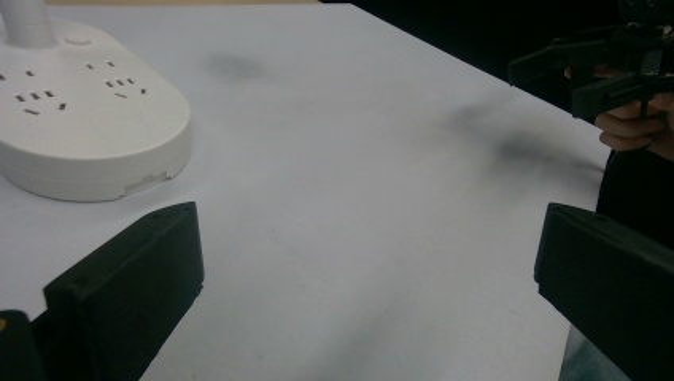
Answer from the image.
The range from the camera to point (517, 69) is 333 mm.
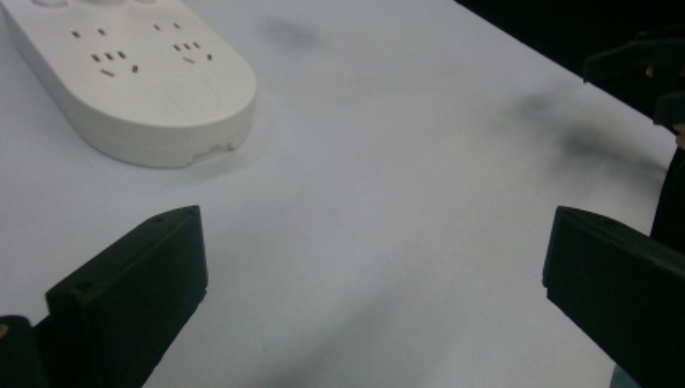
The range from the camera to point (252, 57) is 286 mm.
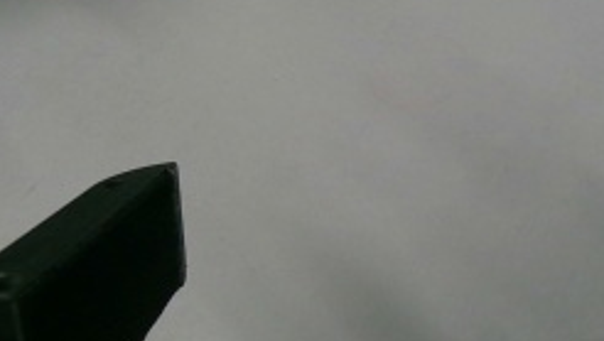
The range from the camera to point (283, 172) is 197 mm.
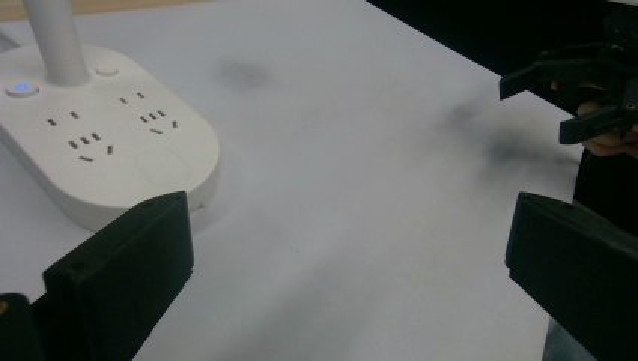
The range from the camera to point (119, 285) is 60 mm.
